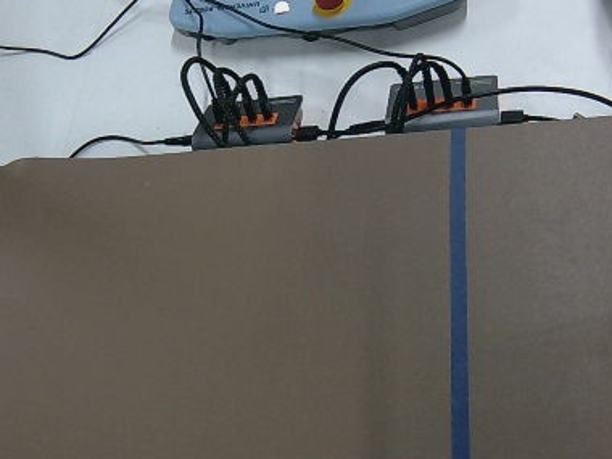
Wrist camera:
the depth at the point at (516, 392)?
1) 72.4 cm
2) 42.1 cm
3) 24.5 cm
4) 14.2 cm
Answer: 2
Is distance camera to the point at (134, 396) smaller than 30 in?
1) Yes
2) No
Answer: 1
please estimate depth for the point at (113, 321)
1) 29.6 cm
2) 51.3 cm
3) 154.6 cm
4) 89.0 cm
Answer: 2
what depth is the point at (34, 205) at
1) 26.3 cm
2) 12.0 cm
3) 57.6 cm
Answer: 3
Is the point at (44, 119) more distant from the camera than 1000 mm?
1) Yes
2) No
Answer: 2
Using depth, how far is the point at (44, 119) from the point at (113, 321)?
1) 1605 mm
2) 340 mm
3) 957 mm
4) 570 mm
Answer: 2
